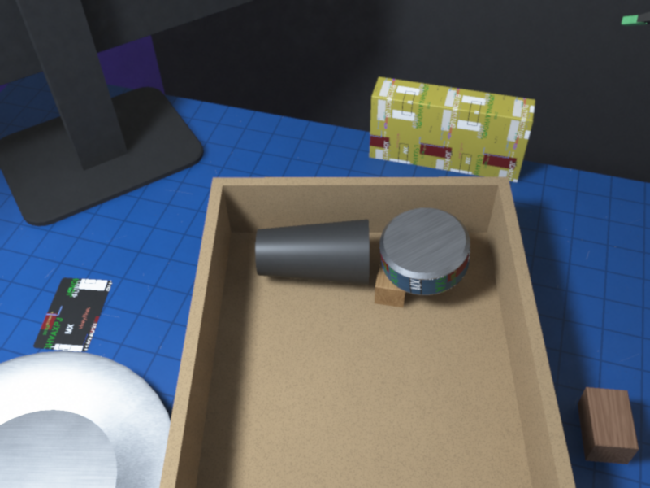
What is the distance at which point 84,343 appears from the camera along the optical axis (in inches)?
26.76

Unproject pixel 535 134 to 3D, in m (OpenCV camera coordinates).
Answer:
(0.368, -0.191, 1.227)

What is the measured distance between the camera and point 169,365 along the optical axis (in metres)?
0.663

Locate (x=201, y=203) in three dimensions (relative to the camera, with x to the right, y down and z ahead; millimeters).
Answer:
(-140, -46, 800)

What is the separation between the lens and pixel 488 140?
2.549 feet

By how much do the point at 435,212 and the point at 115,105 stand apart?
1.512ft

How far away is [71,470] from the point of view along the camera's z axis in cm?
59.4

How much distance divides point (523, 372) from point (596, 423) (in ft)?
0.230

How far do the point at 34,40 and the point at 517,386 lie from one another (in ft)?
1.857

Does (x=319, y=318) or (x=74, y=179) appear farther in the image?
(x=74, y=179)

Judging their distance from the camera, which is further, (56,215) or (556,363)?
(56,215)

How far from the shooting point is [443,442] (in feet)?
1.984

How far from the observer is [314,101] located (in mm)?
1319

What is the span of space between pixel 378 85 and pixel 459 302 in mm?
262

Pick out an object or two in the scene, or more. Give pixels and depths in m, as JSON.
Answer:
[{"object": "box", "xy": [449, 128], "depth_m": 0.779}, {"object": "cup", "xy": [316, 252], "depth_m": 0.674}]

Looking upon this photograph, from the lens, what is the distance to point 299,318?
69.1 centimetres

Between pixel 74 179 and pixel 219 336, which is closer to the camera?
pixel 219 336

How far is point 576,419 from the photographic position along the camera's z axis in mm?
619
